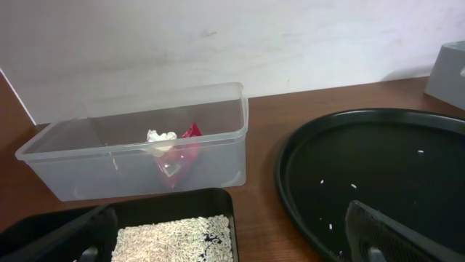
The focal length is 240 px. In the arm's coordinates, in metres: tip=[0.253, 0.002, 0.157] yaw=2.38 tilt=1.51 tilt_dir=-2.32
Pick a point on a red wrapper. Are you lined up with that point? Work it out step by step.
Red wrapper: pixel (175, 163)
Where the gripper would land if lowered vertically: below the picture
Offset right in the picture ~ -0.088 m
Offset up in the picture ~ 0.181 m
Picture right, in the arm's axes = (cos(yaw), sin(yaw)) = (cos(2.38), sin(2.38)) = (-0.724, 0.690)
Picture up, in the arm's axes = (-sin(yaw), cos(yaw)) = (-0.690, -0.724)
Move = offset right * picture right + offset up * picture up = -0.088 * (-0.724, 0.690) + 0.181 * (-0.690, -0.724) = (-0.061, -0.192) m
Target = tip + move = (0.253, 0.002) + (-0.061, -0.192) = (0.192, -0.190) m
Distance to move = sqrt((-0.061)**2 + (-0.192)**2) = 0.201 m
Lined up (within 0.02 m)? 0.201 >= 0.02, so no
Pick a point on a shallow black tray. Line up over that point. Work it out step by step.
Shallow black tray: pixel (376, 156)
Where the gripper would land if lowered vertically: below the picture
Offset right in the picture ~ 0.203 m
Offset up in the picture ~ 0.226 m
Picture right, in the arm's axes = (cos(yaw), sin(yaw)) = (cos(2.38), sin(2.38)) = (-0.724, 0.690)
Picture up, in the arm's axes = (-sin(yaw), cos(yaw)) = (-0.690, -0.724)
Move = offset right * picture right + offset up * picture up = 0.203 * (-0.724, 0.690) + 0.226 * (-0.690, -0.724) = (-0.303, -0.024) m
Target = tip + move = (0.253, 0.002) + (-0.303, -0.024) = (-0.050, -0.022) m
Distance to move = sqrt((-0.303)**2 + (-0.024)**2) = 0.304 m
Lined up before the move (within 0.02 m)? 0.304 >= 0.02, so no
